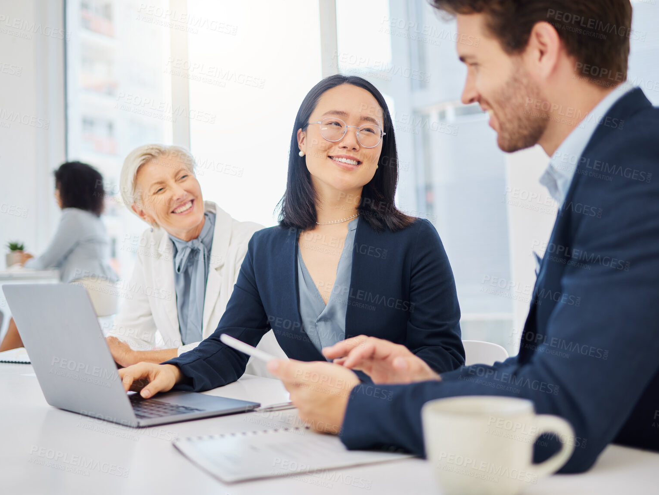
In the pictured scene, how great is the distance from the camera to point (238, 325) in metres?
1.53

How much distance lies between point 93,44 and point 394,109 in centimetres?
322

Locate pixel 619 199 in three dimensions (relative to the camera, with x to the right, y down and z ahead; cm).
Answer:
(32, -5, 63)

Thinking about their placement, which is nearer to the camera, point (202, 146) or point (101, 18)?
point (202, 146)

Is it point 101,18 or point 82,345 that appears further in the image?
point 101,18

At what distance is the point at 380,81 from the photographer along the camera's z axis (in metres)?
3.53

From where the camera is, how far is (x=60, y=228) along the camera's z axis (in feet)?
13.8

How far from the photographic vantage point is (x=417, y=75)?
11.3 ft

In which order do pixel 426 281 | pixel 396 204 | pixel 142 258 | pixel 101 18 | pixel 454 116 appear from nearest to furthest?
pixel 426 281 → pixel 396 204 → pixel 142 258 → pixel 454 116 → pixel 101 18

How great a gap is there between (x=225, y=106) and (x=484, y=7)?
11.4ft

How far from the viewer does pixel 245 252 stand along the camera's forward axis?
2192 millimetres

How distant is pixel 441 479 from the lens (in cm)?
54

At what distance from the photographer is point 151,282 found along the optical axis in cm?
223

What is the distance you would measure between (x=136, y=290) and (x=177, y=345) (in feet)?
1.01

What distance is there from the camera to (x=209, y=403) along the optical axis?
1041 mm

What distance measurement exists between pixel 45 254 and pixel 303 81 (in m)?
2.22

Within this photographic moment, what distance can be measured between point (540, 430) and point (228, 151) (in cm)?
371

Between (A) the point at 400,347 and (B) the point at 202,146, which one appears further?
(B) the point at 202,146

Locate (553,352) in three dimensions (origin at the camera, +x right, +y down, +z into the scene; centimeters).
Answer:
(25, 11, 62)

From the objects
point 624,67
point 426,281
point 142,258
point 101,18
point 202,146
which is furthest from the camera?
point 101,18

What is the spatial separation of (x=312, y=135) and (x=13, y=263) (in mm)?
3667

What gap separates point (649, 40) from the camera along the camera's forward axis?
268 centimetres

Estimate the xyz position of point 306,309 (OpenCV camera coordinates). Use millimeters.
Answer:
(-64, 170, 1546)
